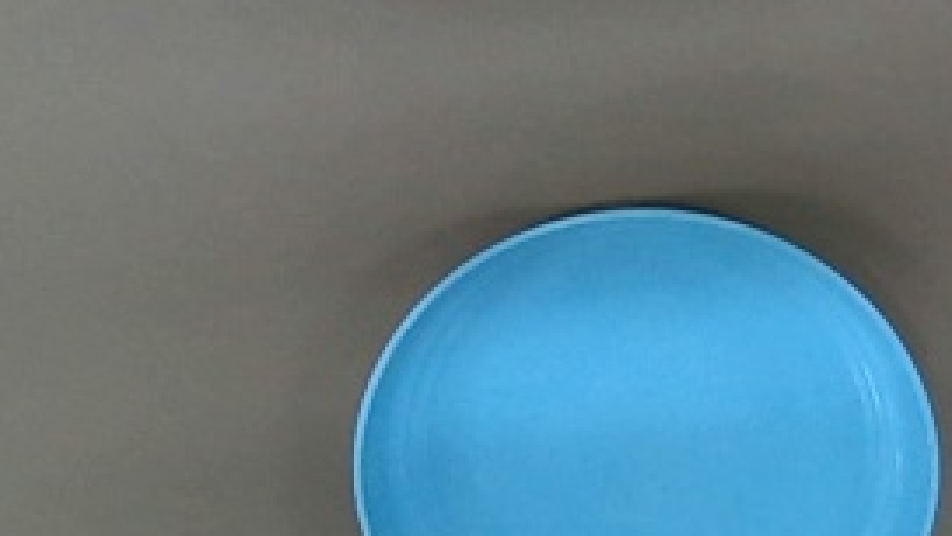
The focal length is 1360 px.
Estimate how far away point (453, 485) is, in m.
0.475
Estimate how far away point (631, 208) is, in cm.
43.2
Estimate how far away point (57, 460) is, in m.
0.483
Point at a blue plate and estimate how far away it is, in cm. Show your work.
Pixel: (649, 464)
Edge pixels: (355, 467), (936, 467)
Apparent size = 936 - 355 = 581 px
Actual size ~ 19.7 cm
Depth = focal length * actual size / apparent size = 1360 * 19.7 / 581 = 46.1 cm
